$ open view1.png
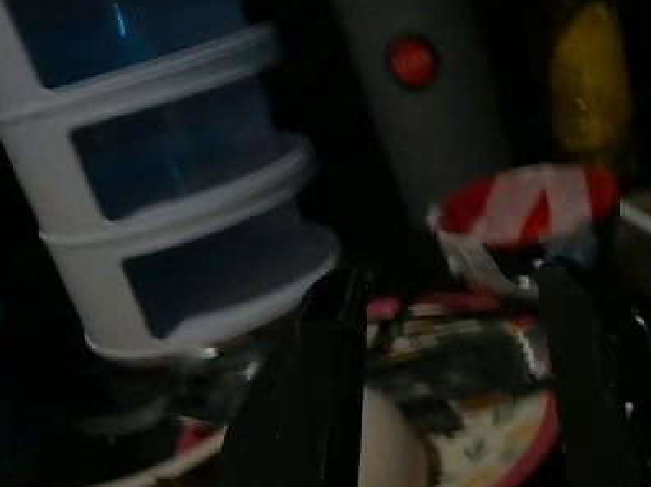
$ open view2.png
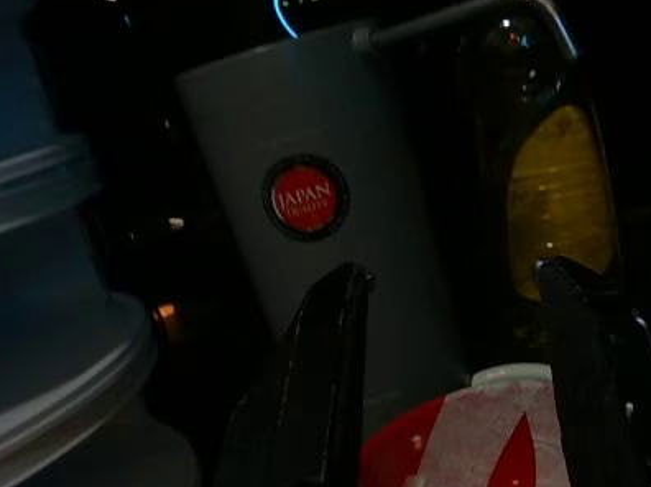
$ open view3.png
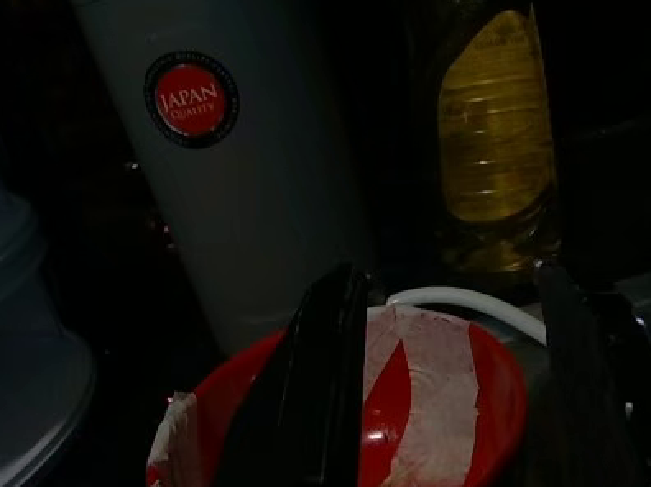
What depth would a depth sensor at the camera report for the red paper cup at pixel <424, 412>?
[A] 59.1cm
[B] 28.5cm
B
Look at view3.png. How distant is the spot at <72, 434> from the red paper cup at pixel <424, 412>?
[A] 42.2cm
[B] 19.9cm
B
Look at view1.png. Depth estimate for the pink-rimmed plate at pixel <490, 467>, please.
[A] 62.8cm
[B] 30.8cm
B
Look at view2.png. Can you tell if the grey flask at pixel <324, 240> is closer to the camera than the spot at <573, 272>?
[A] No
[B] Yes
A
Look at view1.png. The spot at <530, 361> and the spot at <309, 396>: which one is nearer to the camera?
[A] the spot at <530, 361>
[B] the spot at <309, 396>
B
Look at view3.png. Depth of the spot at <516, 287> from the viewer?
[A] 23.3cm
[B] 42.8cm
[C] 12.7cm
B
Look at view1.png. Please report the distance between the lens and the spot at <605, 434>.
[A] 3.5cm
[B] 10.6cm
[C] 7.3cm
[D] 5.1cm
C
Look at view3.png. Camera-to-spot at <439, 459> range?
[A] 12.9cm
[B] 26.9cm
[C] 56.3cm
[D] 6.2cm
B
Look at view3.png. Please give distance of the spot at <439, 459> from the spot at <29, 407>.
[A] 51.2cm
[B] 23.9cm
B
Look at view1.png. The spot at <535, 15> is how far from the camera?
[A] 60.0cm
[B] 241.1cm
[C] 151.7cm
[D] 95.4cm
A
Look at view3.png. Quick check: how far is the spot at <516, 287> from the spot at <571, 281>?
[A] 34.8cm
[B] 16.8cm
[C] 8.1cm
A
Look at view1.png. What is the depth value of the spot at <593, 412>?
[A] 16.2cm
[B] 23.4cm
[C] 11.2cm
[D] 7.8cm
D
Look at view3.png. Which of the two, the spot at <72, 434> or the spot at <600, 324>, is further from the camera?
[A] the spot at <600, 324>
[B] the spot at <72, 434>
B
